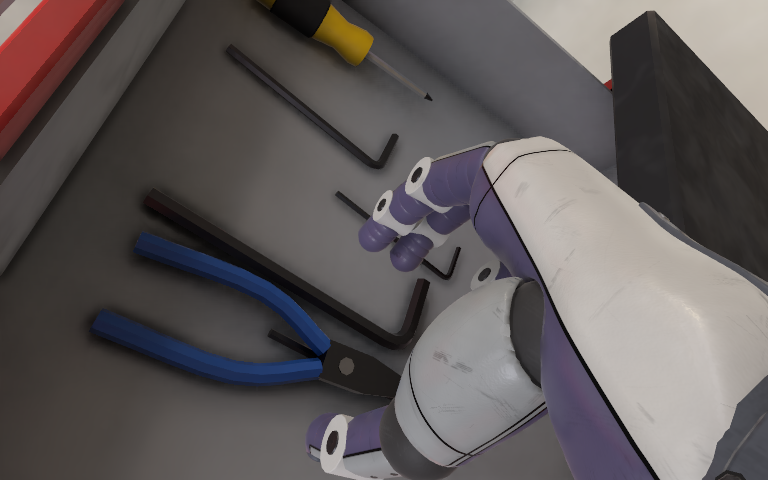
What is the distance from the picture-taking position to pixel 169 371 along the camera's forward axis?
0.249 m

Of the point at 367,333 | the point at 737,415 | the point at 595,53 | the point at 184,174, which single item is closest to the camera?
the point at 737,415

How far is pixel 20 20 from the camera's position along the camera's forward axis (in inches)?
41.50

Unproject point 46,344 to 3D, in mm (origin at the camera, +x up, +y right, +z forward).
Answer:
(-47, -152, 224)

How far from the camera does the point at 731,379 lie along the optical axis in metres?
0.065

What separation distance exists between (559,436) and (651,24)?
0.406 metres

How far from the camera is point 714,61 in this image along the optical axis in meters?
1.007

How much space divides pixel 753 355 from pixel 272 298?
9.29 inches

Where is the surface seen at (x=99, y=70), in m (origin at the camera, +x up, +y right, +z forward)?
(0.069, -0.116, 0.202)

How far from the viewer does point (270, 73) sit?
1.146ft

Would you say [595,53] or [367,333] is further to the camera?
[595,53]

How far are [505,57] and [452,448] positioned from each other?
396 mm

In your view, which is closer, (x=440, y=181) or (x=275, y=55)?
(x=440, y=181)

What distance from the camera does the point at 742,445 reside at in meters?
0.058

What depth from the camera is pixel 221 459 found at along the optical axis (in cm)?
24.9

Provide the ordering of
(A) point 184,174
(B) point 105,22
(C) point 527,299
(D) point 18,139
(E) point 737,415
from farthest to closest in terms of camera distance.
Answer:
(A) point 184,174
(B) point 105,22
(D) point 18,139
(C) point 527,299
(E) point 737,415

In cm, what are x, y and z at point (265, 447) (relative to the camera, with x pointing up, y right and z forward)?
(-11.0, -6.3, 26.3)

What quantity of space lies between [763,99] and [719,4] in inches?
12.48

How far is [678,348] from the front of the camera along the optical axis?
70mm

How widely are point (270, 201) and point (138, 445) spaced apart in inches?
6.00

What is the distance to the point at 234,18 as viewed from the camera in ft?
1.140

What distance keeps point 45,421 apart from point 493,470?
0.270 m
